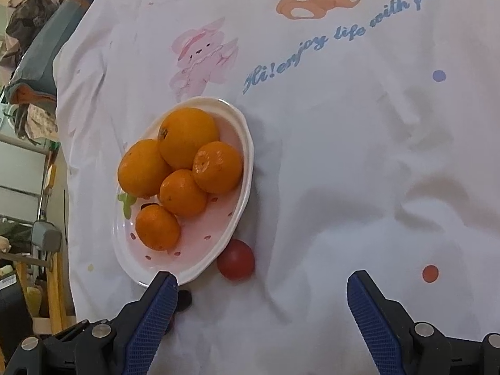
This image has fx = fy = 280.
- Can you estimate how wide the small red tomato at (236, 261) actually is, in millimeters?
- 28 mm
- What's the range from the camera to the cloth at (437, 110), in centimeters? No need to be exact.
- 15 cm
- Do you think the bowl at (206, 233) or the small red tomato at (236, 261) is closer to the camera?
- the small red tomato
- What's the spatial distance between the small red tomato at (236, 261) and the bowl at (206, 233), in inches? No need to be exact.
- 2 in
